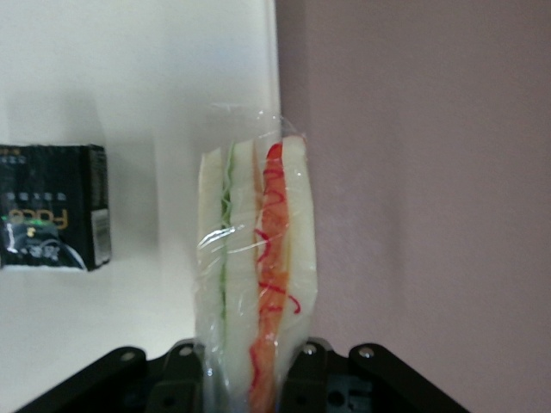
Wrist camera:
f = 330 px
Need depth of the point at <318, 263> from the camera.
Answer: 224 millimeters
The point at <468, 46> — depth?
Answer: 214 millimeters
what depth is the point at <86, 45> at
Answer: 203 millimeters
